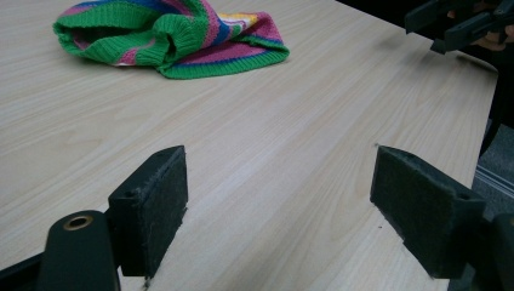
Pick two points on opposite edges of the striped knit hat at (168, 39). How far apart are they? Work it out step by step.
Physical size ≈ 22.5 cm
Endpoints: (58, 39), (280, 39)
Size in the image = 280 - 58 = 222 px
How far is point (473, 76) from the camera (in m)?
0.341
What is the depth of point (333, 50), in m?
0.336
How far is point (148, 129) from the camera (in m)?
0.207
